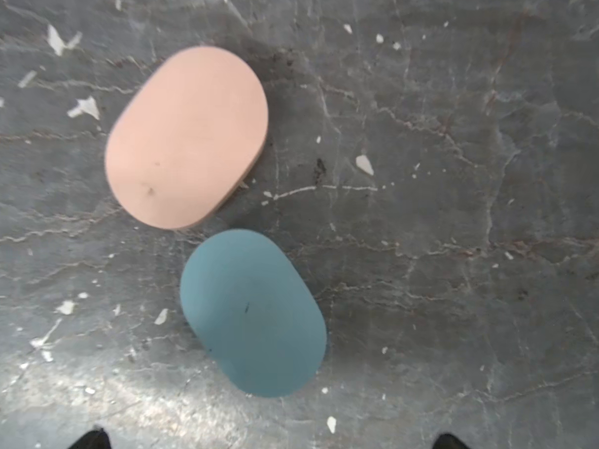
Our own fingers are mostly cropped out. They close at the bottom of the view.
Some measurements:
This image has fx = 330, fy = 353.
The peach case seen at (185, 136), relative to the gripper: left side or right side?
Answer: Should be left.
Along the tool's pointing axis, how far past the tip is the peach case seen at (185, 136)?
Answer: Still 0.048 metres.
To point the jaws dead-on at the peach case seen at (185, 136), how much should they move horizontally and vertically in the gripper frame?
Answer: It's 0.030 metres to the left and 0.073 metres up.
